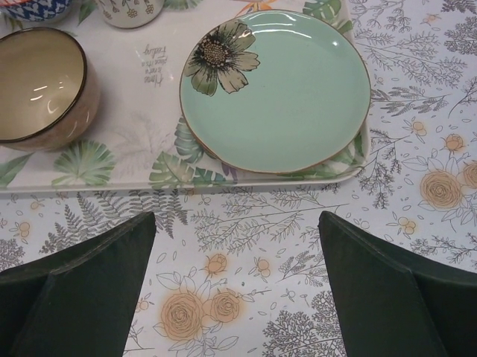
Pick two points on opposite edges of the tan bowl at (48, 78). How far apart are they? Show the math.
Real size ≈ 12.4 cm
Edge pixels: (49, 28), (49, 149)
Apparent size = 149 - 28 = 121 px
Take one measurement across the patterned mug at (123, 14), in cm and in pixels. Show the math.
Real size ≈ 6.6 cm
Edge pixels: (102, 14), (158, 14)
Apparent size = 158 - 102 = 56 px
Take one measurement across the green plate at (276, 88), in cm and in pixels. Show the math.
Real size ≈ 19.7 cm
Edge pixels: (179, 91), (370, 91)
Apparent size = 370 - 179 = 191 px
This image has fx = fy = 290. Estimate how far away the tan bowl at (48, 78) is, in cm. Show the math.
Distance from the camera = focal length * real size / apparent size = 290 * 12.4 / 121 = 29.7 cm
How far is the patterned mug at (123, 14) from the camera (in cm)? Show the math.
Distance from the camera = focal length * real size / apparent size = 290 * 6.6 / 56 = 34.2 cm
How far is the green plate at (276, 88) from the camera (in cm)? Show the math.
Distance from the camera = focal length * real size / apparent size = 290 * 19.7 / 191 = 29.9 cm
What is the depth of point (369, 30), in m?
0.354
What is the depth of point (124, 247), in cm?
11.0
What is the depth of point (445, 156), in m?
0.299
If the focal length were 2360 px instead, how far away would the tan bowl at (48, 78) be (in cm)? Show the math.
Distance from the camera = focal length * real size / apparent size = 2360 * 12.4 / 121 = 241.9 cm
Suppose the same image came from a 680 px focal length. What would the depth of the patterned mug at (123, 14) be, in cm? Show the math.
Distance from the camera = focal length * real size / apparent size = 680 * 6.6 / 56 = 80.1 cm
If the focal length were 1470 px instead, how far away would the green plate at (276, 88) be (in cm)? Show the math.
Distance from the camera = focal length * real size / apparent size = 1470 * 19.7 / 191 = 151.6 cm
